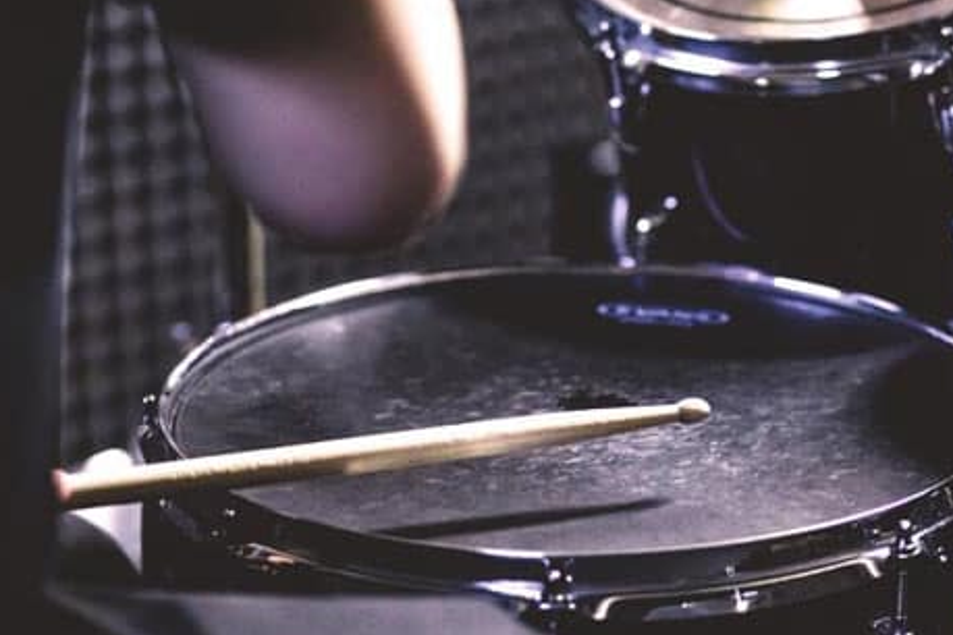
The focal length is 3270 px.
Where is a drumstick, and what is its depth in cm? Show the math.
Pixel: (366, 455)
Endpoints: (61, 492), (709, 411)
Span in pixels = sqrt((709 - 61)^2 + (492 - 411)^2) = 653 px
Real span ≈ 26.8 cm
Depth = focal length * real span / span in pixels = 3270 * 26.8 / 653 = 134.2 cm
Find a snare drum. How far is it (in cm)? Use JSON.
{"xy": [640, 517], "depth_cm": 136.5}
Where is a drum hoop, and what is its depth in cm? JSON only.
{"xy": [582, 571], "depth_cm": 130.9}
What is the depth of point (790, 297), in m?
1.637
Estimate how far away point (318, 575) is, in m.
1.335
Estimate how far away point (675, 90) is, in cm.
178.9
